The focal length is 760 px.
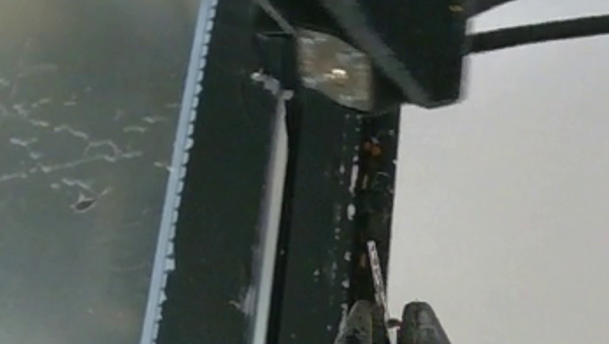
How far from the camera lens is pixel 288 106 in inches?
20.87

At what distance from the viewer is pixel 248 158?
0.517 metres

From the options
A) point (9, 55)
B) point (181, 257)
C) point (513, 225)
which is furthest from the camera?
point (9, 55)

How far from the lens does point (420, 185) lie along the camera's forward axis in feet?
1.590

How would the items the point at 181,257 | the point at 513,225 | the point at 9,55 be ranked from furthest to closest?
the point at 9,55 > the point at 181,257 > the point at 513,225

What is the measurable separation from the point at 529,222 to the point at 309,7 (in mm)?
302

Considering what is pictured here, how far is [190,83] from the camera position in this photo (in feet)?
1.831

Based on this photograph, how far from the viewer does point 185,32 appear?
0.581 meters

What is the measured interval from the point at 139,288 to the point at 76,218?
0.074m

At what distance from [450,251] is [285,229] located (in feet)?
0.355

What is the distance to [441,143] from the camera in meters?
0.494

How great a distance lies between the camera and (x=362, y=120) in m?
0.515

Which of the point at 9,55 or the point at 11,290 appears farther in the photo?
the point at 9,55

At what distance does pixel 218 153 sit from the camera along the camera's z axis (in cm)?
52.5

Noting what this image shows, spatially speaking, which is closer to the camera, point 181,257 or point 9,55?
point 181,257

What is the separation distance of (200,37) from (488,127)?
223mm

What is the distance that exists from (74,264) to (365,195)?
19.7 centimetres

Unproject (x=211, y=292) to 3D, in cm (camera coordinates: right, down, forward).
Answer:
(-5.7, 7.6, 48.1)

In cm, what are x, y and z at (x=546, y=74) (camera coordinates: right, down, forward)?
(16.3, -6.5, 49.7)

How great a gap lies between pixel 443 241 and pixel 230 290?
5.36 inches

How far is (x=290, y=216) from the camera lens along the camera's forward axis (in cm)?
49.6

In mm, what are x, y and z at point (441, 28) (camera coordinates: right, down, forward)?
(32, -33, 174)
